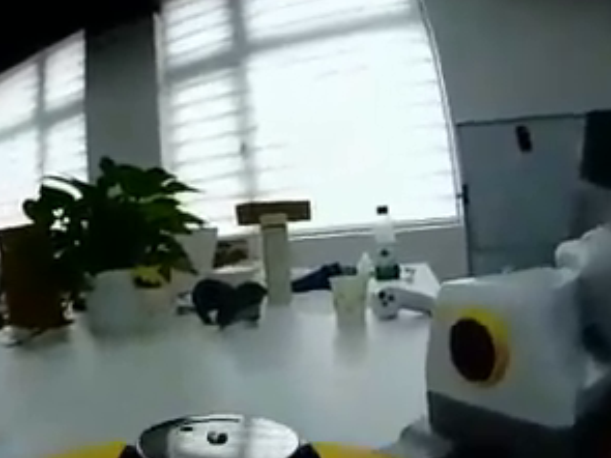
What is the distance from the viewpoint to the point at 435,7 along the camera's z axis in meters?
2.15

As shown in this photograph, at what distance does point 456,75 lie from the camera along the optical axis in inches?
84.10

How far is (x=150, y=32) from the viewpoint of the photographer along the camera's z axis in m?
2.64

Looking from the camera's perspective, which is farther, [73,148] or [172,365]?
[73,148]

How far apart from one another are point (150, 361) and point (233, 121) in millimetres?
2136

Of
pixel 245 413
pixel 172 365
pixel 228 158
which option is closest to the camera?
pixel 245 413

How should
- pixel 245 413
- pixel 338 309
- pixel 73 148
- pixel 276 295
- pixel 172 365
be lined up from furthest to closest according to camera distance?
pixel 73 148 → pixel 276 295 → pixel 338 309 → pixel 172 365 → pixel 245 413

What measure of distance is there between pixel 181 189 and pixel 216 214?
1735mm

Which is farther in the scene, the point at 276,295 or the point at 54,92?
the point at 54,92

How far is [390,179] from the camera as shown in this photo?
231.2cm

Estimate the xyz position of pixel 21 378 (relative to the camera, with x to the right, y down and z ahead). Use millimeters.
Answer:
(-395, 211, 494)

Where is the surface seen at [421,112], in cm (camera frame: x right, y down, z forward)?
(64.1, -62.2, 225.2)

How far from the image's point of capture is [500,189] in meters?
1.84

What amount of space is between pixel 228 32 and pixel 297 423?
2.63 meters

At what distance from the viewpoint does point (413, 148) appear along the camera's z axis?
7.456 ft

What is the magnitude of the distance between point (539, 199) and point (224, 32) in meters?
2.06

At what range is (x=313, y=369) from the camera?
1.740ft

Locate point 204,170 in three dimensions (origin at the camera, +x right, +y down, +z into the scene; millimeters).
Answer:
(-611, -358, 2592)

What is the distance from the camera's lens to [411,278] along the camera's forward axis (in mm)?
1285

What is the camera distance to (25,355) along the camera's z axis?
615mm

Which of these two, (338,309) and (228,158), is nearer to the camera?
(338,309)

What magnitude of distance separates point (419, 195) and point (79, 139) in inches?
93.44

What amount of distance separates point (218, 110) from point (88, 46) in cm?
128.4
